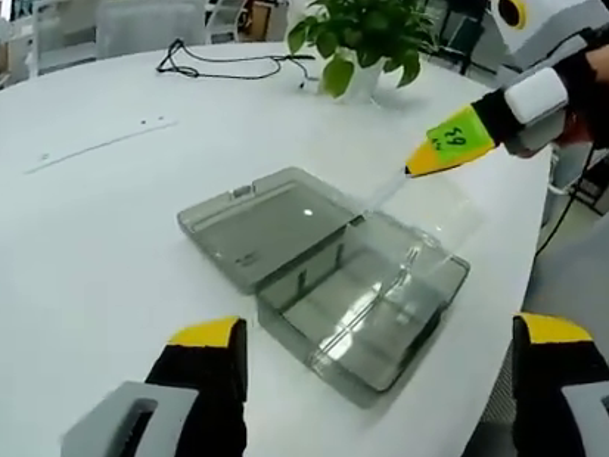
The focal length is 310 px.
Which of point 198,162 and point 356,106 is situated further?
point 356,106

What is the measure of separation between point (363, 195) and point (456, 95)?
0.891 metres

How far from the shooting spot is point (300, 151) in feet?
1.526

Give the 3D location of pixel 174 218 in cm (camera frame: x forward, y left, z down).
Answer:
(31.8, 14.2, -0.6)

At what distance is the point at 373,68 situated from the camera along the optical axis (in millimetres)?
632

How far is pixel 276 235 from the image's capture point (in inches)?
11.38

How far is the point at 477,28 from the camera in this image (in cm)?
147.3

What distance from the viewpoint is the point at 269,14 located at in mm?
3818

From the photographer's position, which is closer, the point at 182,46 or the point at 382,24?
the point at 382,24

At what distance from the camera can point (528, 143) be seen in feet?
0.431

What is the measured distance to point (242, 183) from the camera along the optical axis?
1.257 ft

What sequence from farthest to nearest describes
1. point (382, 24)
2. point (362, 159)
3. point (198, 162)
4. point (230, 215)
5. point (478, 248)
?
point (382, 24)
point (362, 159)
point (198, 162)
point (478, 248)
point (230, 215)

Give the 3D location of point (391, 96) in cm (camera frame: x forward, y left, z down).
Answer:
(78.1, -23.3, -36.6)

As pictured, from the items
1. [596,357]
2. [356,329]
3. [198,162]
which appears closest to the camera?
[596,357]

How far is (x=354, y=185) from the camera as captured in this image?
41.5cm

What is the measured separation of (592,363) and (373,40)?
26.54 inches

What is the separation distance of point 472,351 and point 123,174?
44.0cm

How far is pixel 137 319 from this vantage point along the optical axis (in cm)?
22.5

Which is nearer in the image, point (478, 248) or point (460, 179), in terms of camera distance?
point (478, 248)

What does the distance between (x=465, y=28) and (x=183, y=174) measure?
199.1cm

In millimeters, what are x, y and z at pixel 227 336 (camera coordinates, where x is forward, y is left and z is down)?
(103, 28, 38)

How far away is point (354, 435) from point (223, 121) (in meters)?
0.489

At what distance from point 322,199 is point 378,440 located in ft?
0.801
